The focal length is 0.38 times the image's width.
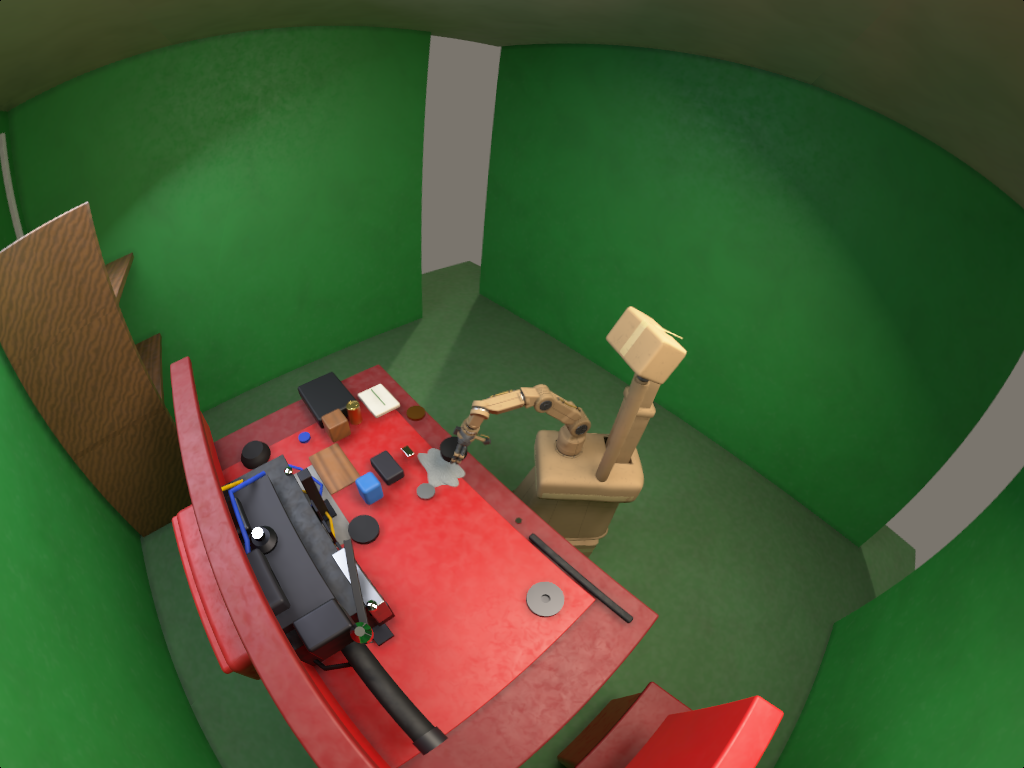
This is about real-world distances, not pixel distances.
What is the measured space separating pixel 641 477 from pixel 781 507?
1743 millimetres

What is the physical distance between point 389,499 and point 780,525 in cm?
254.9

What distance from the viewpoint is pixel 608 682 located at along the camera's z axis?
1.406m

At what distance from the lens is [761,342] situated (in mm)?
2170

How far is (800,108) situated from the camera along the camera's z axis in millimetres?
1334

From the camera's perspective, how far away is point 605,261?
2837mm

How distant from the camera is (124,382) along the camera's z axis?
1161 millimetres

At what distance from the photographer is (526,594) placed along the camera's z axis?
1.091m

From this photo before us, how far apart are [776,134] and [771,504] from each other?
2468 mm

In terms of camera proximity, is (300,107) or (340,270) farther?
(340,270)

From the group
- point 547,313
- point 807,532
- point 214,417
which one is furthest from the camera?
point 547,313

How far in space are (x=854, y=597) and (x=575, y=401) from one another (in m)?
2.680

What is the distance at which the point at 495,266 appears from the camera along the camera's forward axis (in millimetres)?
3771

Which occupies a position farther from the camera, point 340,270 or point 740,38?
point 340,270

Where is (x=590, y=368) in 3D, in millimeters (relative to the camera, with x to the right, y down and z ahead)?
(679, -134, 3284)

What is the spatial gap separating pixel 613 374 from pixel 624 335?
229.2cm

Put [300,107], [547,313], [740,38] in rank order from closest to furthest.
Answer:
[740,38]
[300,107]
[547,313]

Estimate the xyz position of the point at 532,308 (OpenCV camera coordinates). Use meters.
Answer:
(0.196, -0.723, 3.641)

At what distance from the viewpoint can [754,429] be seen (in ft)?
7.958

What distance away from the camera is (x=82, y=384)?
3.181 feet

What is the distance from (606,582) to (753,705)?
692 millimetres

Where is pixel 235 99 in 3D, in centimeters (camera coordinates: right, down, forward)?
(-166.4, -171.2, 143.5)

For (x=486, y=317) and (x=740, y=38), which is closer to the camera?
(x=740, y=38)
